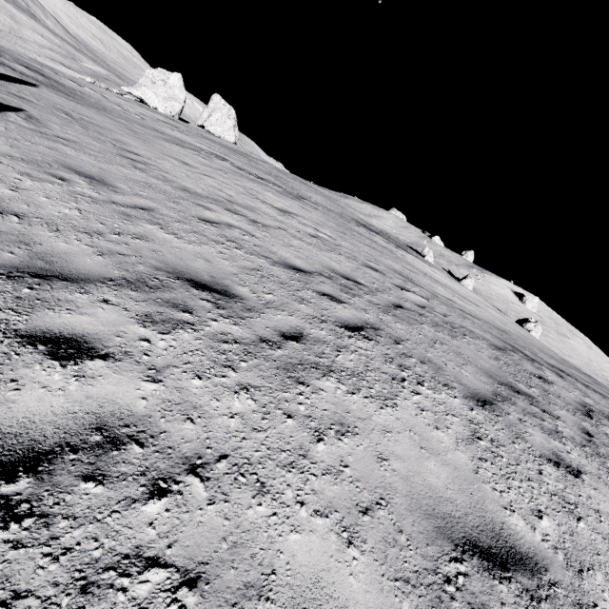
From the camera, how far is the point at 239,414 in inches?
104

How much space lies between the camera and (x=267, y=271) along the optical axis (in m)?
5.68

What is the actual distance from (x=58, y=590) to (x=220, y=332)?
2.31 meters

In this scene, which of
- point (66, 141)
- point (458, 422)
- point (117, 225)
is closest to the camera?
point (458, 422)

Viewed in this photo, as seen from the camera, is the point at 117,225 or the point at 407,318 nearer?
the point at 117,225

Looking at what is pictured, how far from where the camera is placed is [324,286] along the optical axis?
6254mm

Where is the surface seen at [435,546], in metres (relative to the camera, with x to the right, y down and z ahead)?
(1.00, 1.84, 2.32)

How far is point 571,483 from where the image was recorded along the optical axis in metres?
3.71

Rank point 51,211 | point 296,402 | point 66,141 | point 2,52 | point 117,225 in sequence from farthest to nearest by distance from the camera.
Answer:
1. point 2,52
2. point 66,141
3. point 117,225
4. point 51,211
5. point 296,402

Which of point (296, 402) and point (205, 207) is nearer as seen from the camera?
point (296, 402)

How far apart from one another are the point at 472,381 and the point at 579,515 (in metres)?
2.12

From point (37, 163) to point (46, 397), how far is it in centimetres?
566

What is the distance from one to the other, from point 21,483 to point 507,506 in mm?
3892

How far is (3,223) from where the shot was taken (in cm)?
365

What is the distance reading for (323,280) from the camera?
664 centimetres

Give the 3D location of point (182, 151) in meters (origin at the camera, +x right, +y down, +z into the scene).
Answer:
(-5.34, -6.67, 13.30)

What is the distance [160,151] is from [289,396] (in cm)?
1176

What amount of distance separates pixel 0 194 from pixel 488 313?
673 inches

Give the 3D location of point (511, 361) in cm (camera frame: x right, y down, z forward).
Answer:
(511, 140, 752)

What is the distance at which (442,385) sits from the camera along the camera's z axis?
4453mm

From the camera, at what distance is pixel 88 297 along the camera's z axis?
3129 millimetres

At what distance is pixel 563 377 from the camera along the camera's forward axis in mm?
8945

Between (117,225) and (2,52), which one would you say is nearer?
(117,225)
